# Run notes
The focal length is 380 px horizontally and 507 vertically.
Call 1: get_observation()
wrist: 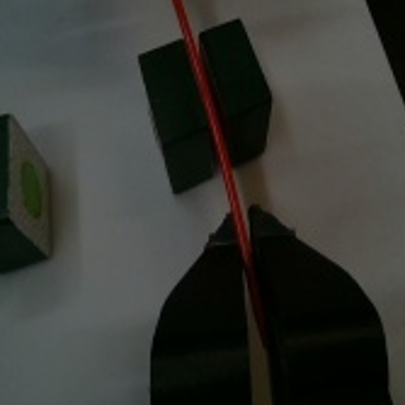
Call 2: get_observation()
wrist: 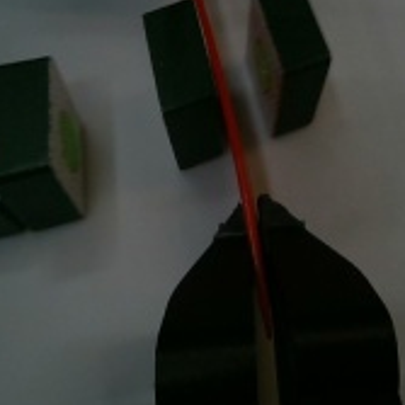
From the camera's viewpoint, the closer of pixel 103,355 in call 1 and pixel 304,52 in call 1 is pixel 103,355 in call 1.
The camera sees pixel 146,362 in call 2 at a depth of 13.1 cm.
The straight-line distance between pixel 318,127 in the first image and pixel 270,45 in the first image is 3.9 cm.
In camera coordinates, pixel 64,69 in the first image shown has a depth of 18.2 cm.
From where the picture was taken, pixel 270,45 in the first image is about 17.2 cm away.
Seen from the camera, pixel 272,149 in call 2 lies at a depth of 15.0 cm.
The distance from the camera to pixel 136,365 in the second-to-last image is 14.1 cm.
